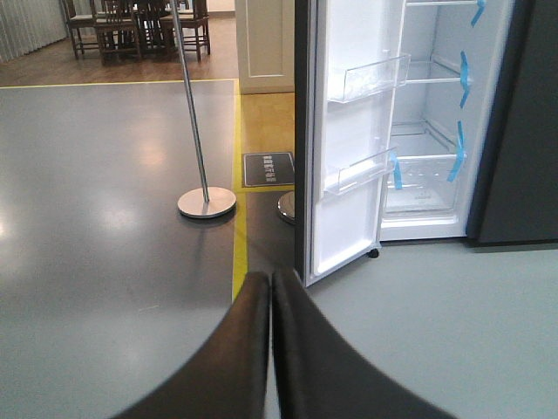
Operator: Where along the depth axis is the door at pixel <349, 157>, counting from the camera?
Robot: 1296 mm.
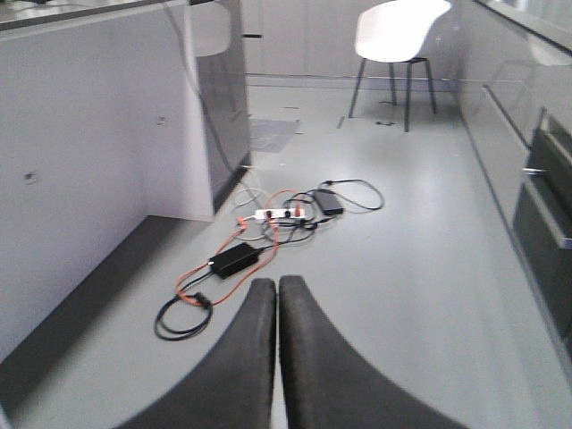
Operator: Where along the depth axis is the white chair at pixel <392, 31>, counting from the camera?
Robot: 2894 mm.
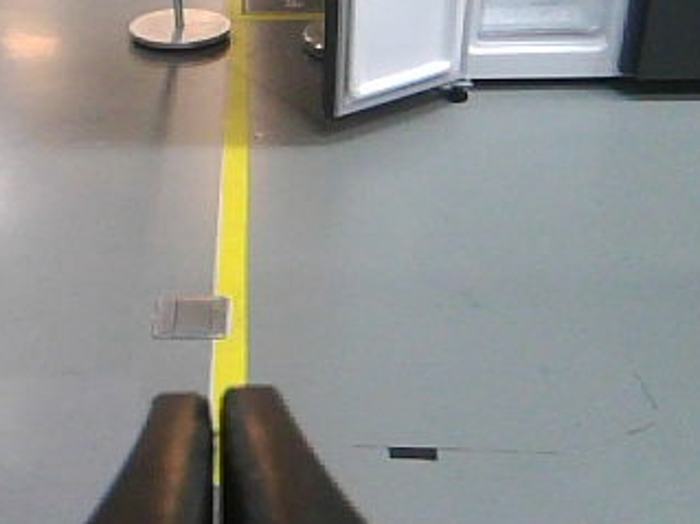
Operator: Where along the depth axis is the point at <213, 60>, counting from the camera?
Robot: 2670 mm.
